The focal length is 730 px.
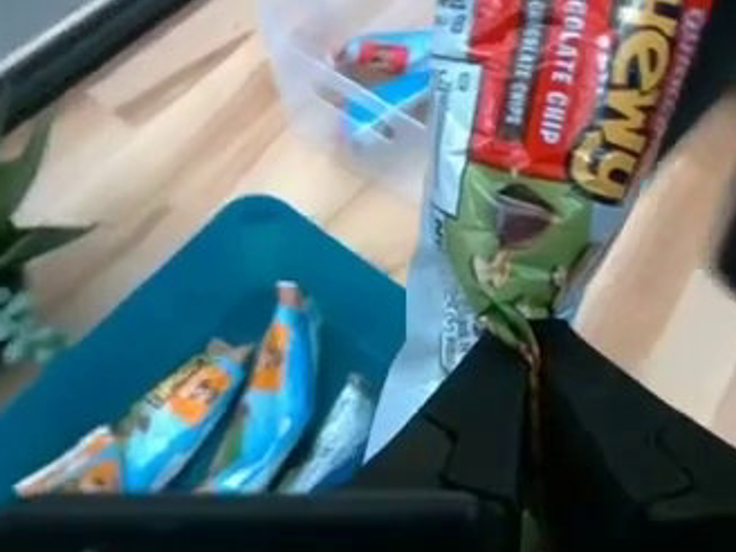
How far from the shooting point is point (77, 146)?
42.7 centimetres

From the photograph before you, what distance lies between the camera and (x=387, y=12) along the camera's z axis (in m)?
0.490

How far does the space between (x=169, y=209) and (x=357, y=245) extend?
0.104m

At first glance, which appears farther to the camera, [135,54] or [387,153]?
[135,54]

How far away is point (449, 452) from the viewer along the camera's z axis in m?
0.067

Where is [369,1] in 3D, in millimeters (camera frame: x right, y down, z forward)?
(1, -190, 495)

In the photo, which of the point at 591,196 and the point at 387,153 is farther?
the point at 387,153

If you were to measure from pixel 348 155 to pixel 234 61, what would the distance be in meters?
0.110

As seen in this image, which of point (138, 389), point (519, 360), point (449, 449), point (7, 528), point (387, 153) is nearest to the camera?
point (7, 528)

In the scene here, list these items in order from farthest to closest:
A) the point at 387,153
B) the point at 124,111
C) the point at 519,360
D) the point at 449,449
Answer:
the point at 124,111 → the point at 387,153 → the point at 519,360 → the point at 449,449

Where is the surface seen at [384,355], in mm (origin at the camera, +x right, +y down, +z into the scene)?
(9, 39, 365)

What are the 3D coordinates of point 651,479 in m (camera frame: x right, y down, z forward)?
(0.024, 0.017, 0.060)

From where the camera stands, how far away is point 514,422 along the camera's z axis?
0.073m

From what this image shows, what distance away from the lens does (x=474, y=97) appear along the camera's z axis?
0.322 ft

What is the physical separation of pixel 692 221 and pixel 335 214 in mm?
217

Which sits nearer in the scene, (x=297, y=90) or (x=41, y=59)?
(x=297, y=90)

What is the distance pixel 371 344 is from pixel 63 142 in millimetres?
213

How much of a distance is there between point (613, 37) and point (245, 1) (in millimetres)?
441

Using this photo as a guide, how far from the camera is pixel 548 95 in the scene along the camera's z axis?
0.309 ft

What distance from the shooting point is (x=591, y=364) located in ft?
0.282

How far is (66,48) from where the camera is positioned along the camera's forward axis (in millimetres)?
446

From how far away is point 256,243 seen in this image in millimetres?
360
